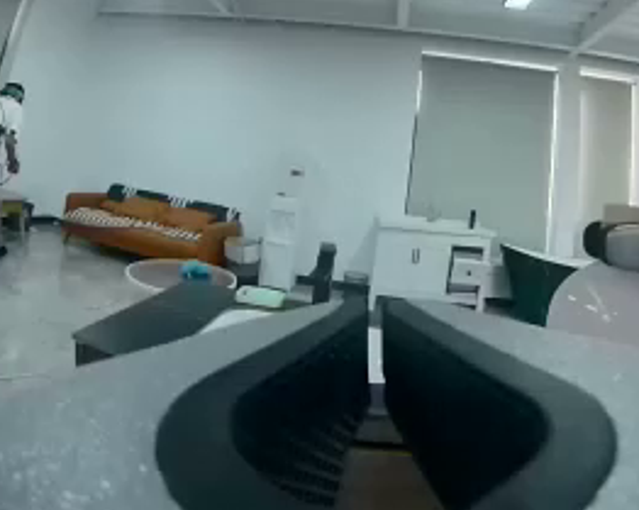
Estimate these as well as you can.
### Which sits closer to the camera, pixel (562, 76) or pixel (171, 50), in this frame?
pixel (562, 76)

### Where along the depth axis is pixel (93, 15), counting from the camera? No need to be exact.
3.9 metres

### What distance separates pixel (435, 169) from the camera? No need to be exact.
3.6 metres

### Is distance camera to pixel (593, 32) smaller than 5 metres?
yes

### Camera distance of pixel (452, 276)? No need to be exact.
3.1 metres

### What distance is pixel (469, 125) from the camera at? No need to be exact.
3.5 metres

